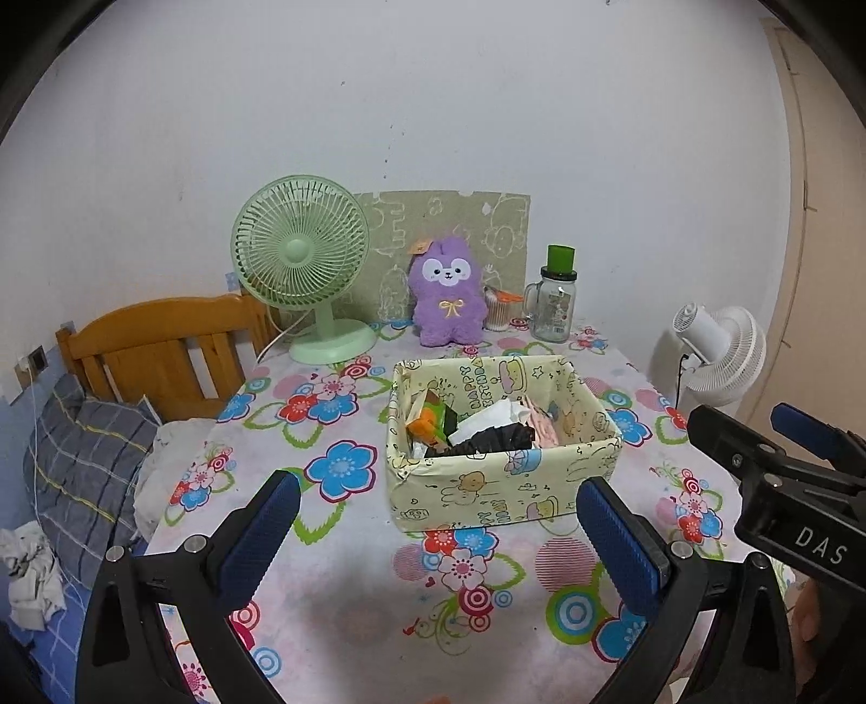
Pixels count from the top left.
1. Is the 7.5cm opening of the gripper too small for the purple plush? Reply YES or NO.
YES
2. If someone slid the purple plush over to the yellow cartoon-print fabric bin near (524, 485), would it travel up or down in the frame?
down
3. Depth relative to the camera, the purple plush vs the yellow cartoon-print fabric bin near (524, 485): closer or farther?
farther
